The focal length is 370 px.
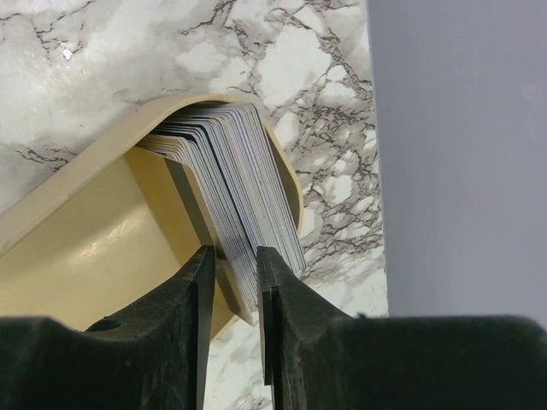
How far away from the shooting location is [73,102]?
155mm

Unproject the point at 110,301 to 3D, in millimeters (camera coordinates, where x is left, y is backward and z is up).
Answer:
(83, -183, -49)

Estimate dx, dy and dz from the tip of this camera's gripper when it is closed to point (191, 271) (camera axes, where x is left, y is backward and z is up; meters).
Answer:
(0.010, 0.039, -0.001)

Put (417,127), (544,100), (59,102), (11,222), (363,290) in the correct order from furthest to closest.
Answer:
(363,290) > (417,127) > (544,100) > (59,102) > (11,222)

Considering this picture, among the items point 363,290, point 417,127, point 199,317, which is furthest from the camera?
point 363,290

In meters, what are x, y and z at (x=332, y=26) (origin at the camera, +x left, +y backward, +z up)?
(-0.036, -0.234, 0.112)

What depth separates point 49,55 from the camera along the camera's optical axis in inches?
5.75

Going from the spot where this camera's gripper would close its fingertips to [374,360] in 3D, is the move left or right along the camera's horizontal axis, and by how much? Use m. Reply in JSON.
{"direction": "right", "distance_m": 0.023}

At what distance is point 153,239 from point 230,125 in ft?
0.29

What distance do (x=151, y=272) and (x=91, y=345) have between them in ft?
0.54

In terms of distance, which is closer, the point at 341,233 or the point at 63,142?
the point at 63,142

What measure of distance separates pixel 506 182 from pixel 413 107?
86 millimetres

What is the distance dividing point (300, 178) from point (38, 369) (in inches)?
8.85

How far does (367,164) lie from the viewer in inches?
11.36

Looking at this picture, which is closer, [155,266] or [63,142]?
[63,142]

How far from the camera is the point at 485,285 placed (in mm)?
317

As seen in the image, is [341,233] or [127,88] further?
[341,233]

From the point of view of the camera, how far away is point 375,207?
309 mm

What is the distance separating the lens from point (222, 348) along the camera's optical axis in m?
0.24

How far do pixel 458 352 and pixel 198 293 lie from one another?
0.241 feet

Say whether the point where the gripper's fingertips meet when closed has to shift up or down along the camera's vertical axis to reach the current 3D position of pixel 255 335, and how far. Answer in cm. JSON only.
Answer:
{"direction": "down", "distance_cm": 7.3}

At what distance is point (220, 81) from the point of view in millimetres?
196

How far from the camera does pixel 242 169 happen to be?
133 mm

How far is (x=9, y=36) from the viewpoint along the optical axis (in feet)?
0.45

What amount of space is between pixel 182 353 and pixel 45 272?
0.12m

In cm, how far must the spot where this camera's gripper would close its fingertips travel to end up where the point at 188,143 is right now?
4.9

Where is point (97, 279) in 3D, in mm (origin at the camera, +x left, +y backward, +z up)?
(87, -176, -37)
